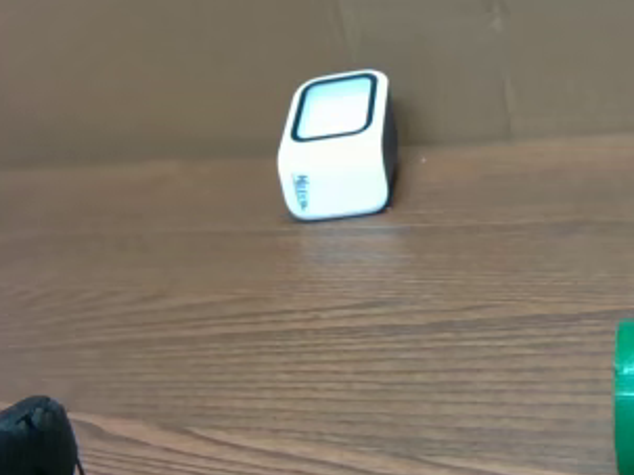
Q: What's the camera's distance to the spot at (x=160, y=273)? Measure in millimeters. No need to be exact. Just the number.
A: 573
Q: How far is the spot at (x=9, y=469) from me, looking through this camera? Measure in millimeters. No need to be exact. Just the number.
A: 88
Q: Give me the depth of the spot at (x=254, y=212). Measure in millimeters. No need to be exact. Just the number.
A: 630
Q: distance from camera to the spot at (x=80, y=168)? Measure in millimeters. No need to be exact. Just the number.
A: 893
Q: I'd like the distance from the camera to the spot at (x=243, y=356). Measure in millimeters. No need to be exact. Just the number.
A: 441
Q: Estimate the camera's range to the spot at (x=528, y=360). Measure in millimeters. No need to be exact. Just the number.
A: 362
